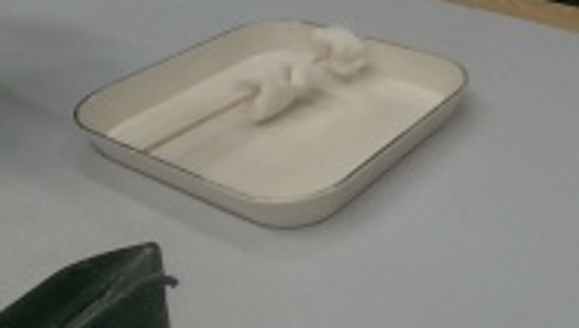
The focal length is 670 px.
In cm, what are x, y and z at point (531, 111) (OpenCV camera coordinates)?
(12.4, -2.8, 33.0)

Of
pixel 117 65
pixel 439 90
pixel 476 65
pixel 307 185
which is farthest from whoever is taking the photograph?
pixel 117 65

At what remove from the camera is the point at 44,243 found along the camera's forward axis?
284mm

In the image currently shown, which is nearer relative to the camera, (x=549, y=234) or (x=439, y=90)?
(x=549, y=234)

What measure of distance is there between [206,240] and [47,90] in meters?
0.179

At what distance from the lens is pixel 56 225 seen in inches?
11.56

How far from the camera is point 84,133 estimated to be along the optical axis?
325 millimetres

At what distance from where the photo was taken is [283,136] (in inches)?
13.07

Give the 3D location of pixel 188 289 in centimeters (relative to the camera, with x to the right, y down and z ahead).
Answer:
(-3.5, 4.6, 24.9)

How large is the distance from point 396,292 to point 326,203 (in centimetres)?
4.8

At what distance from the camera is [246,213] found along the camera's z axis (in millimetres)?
270

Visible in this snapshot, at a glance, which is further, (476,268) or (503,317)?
(476,268)

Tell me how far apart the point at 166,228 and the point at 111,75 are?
160mm

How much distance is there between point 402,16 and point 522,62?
104 mm

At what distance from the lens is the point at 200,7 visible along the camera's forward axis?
49.9cm

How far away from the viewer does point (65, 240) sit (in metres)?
0.283

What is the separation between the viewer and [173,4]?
0.511 m
